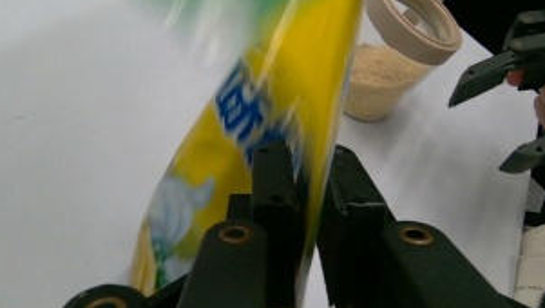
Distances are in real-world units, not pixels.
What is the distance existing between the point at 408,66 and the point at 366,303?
25.2 cm

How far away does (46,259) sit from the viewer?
184 mm

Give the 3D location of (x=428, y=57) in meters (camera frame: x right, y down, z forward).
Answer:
(0.112, -0.070, 0.290)

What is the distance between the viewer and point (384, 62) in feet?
0.991

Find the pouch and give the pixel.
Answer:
[267, 105]

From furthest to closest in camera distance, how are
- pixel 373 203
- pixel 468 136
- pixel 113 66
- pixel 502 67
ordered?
pixel 468 136
pixel 113 66
pixel 502 67
pixel 373 203

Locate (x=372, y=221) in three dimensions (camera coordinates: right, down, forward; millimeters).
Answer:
(19, 13, 76)

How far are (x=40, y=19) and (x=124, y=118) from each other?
0.091 metres

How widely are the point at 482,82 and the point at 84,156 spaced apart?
23.6cm

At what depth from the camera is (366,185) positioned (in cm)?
8.4

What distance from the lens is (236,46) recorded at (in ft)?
1.086

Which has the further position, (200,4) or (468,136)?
(468,136)

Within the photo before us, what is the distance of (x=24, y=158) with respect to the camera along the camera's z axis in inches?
8.08

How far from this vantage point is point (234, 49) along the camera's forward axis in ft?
1.072

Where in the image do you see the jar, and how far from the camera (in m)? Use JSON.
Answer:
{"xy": [399, 51], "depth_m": 0.290}

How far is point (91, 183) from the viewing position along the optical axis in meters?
0.214

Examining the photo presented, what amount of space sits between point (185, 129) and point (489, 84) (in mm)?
194

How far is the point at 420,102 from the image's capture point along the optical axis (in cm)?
41.2

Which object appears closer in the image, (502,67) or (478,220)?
(502,67)
